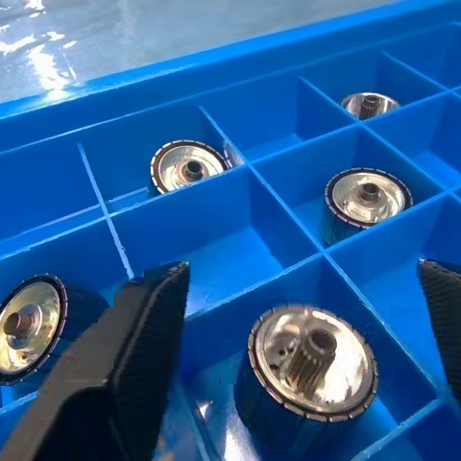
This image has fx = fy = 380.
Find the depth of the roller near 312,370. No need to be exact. Roughly 10 cm.
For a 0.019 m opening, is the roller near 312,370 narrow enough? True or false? False
